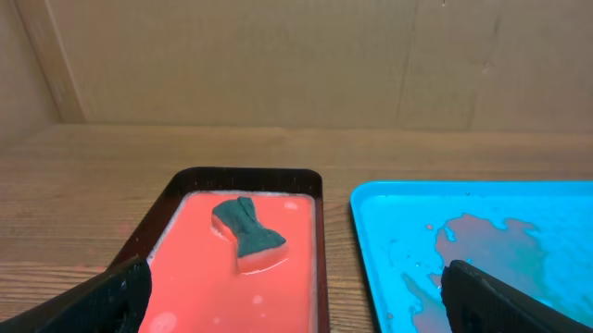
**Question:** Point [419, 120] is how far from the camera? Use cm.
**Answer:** 59.1 centimetres

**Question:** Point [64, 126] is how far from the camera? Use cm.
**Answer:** 62.1 centimetres

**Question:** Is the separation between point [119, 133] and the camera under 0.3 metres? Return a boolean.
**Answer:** False

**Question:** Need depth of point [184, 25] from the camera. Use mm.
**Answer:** 524 millimetres

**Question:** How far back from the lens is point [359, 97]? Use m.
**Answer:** 0.575 metres

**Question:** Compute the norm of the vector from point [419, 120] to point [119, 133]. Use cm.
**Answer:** 58.9 centimetres

